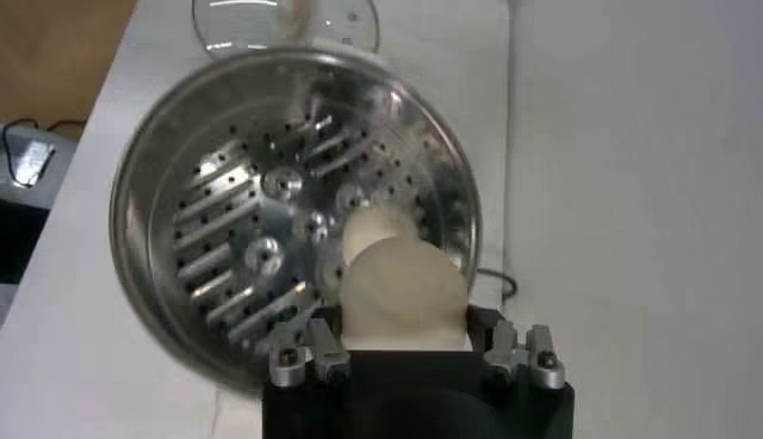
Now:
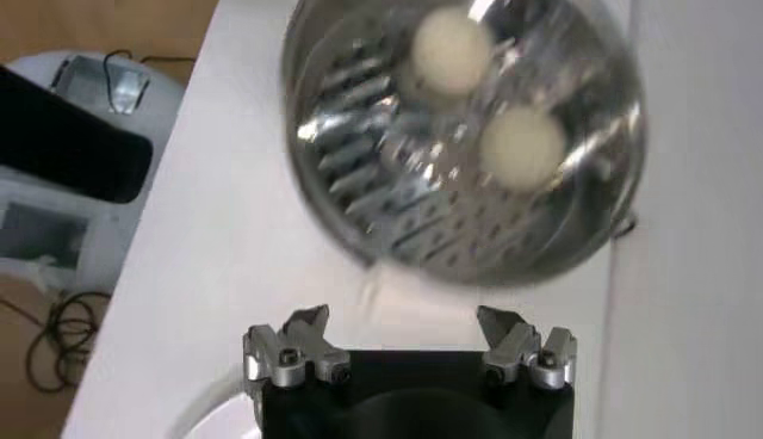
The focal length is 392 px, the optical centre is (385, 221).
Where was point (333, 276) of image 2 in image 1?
hidden
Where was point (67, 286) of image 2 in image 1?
out of view
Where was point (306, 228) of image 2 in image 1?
hidden
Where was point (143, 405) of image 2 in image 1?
out of view
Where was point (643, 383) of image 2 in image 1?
out of view
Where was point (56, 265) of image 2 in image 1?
out of view
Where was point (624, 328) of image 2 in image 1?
hidden
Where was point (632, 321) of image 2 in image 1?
hidden
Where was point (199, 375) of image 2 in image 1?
out of view
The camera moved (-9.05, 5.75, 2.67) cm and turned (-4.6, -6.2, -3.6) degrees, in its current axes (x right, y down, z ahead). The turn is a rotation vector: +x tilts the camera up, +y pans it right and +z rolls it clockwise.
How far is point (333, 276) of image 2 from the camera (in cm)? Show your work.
Match in image 1: hidden, so can't triangulate
Estimated depth ≈ 46.4 cm
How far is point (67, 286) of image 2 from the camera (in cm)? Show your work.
Match in image 1: out of view, so can't triangulate
Estimated depth ≈ 86.5 cm
